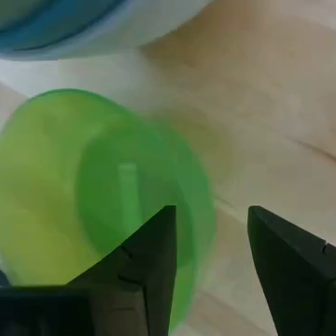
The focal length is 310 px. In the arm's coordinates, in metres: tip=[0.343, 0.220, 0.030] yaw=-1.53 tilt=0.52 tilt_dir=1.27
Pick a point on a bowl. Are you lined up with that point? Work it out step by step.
Bowl: at (95, 195)
Where the gripper would land: (251, 193)
Offset right in the picture ≈ -0.092 m
Offset up in the picture ≈ -0.011 m
Picture right, in the arm's axes = (cos(yaw), sin(yaw)) = (cos(-1.53), sin(-1.53)) = (0.041, -0.999)
Picture up, in the arm's axes = (-sin(yaw), cos(yaw)) = (0.999, 0.041)
Move = offset right × picture right + offset up × picture up = -0.092 × (0.041, -0.999) + (-0.011) × (0.999, 0.041) = (-0.015, 0.091) m
New position = tip + move = (0.343, 0.220) + (-0.015, 0.091) = (0.328, 0.311) m
Length of the move = √((-0.015)² + 0.091²) = 0.092 m
Lined up (within 0.02 m)? 0.092 ≥ 0.02, so no
